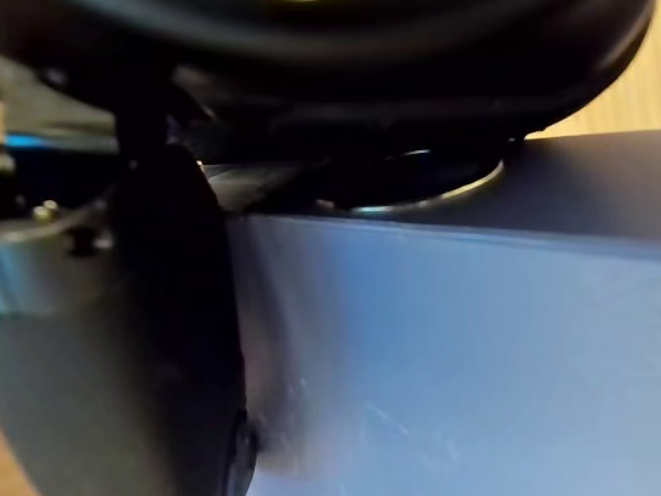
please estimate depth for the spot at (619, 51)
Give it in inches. ~1.8 inches
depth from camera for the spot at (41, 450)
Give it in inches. ~2.1 inches
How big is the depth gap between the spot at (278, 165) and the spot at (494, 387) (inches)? ~1.1 inches
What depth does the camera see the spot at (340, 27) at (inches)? ~1.5 inches
